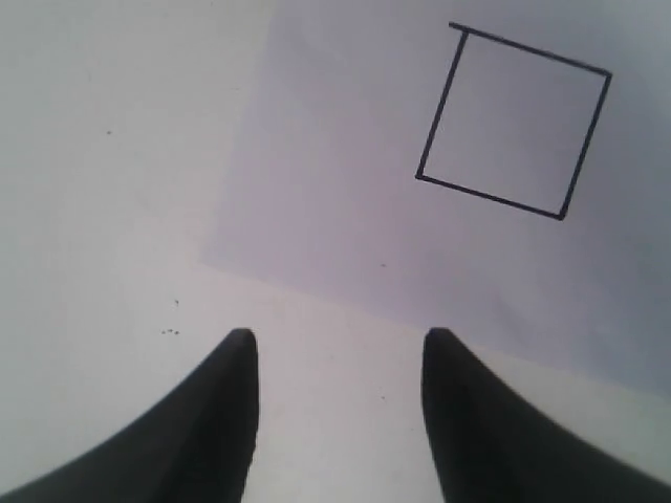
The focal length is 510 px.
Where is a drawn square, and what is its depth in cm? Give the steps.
Location: (514, 119)
Endpoints: (484, 198), (531, 48)
Size in the image = sqrt((531 - 484)**2 + (198 - 48)**2) = 157 px
Physical size ~ 8.3 cm
Distance from the camera = focal length * physical size / size in the image = 510 * 8.3 / 157 = 27.0 cm
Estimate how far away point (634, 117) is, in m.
0.272
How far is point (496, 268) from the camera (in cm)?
27.2
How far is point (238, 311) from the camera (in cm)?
27.4
